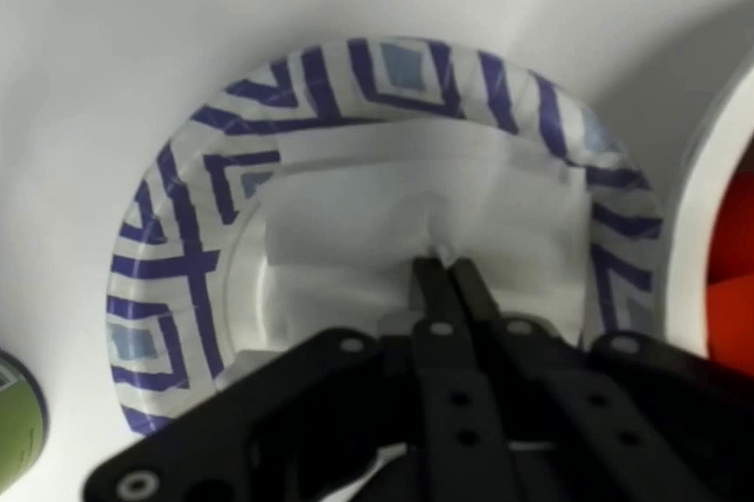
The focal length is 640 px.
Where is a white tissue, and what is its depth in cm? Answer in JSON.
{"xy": [392, 193], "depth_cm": 17.1}
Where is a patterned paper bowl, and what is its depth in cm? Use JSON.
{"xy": [361, 80], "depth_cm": 16.8}
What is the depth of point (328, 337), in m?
0.122
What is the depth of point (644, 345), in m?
0.119
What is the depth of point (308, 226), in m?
0.177
